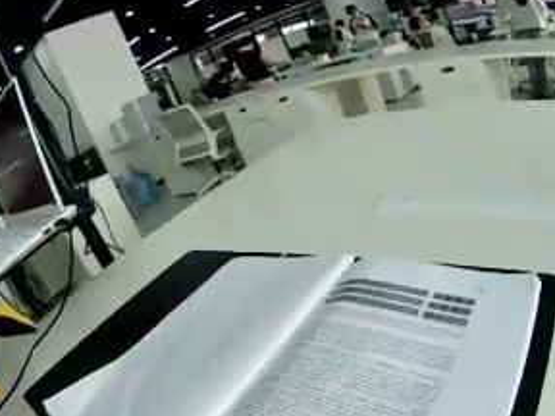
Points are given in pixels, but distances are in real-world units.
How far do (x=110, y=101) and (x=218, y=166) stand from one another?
1.800 metres

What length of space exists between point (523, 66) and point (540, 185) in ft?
14.119

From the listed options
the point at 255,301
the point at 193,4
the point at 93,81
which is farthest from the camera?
the point at 193,4

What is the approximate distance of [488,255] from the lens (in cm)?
34.5

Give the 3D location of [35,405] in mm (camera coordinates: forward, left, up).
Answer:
(355, 272, -207)

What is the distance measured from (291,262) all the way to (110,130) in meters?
4.342

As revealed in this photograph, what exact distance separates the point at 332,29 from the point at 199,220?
215.14 inches

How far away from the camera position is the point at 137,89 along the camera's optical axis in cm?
456.3

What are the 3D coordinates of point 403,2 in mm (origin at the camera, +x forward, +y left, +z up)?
(5144, -1797, 3040)

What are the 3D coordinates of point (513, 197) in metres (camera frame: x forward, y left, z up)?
(0.432, -0.281, 0.028)

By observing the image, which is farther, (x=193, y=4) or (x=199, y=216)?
(x=193, y=4)

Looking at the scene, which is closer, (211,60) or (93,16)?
(93,16)

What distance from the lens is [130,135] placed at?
4.018m

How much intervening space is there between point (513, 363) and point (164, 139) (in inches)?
147.23

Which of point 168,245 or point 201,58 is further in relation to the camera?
point 201,58

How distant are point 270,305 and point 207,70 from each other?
5.491 meters

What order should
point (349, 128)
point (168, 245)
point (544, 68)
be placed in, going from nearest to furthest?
point (168, 245) < point (349, 128) < point (544, 68)

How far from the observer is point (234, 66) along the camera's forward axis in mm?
5252

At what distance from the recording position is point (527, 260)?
318 millimetres

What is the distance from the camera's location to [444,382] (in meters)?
0.225

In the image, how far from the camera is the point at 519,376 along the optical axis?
209 millimetres

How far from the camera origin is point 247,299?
40.6 centimetres

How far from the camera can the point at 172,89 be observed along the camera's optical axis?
207.80 inches
